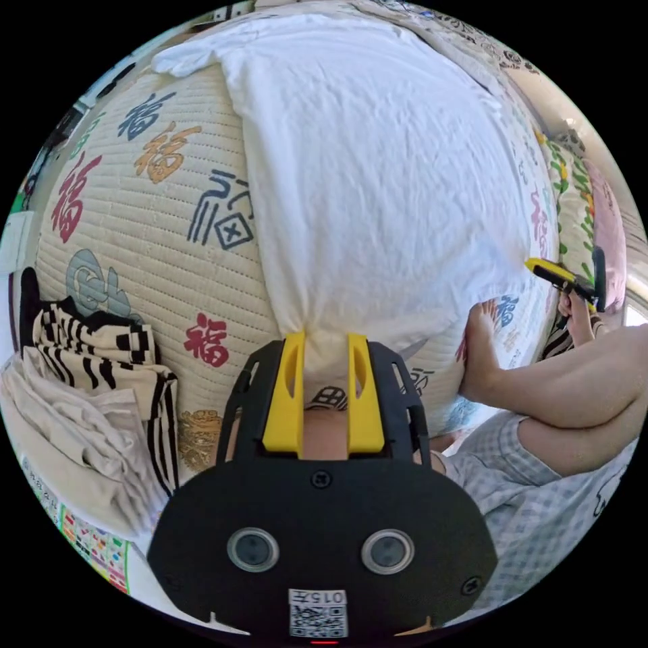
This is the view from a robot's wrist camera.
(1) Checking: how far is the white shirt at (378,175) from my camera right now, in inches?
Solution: 6.2
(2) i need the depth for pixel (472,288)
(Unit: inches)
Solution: 10.1
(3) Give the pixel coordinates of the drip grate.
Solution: Not in frame
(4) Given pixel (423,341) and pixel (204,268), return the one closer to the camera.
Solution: pixel (204,268)
